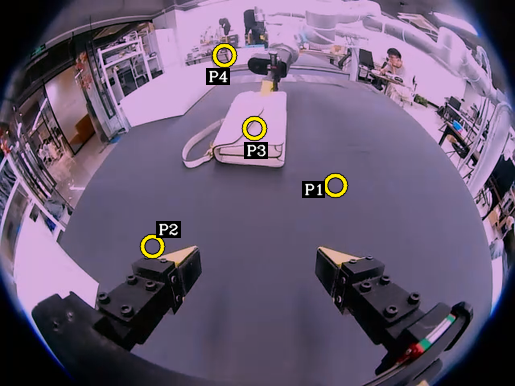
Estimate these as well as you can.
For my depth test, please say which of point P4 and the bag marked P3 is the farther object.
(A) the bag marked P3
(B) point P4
B
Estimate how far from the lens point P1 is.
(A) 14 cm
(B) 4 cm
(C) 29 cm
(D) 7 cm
C
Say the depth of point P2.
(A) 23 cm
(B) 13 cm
A
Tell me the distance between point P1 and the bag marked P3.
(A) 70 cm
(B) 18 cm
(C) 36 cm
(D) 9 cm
B
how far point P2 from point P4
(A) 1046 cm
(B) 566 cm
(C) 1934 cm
B
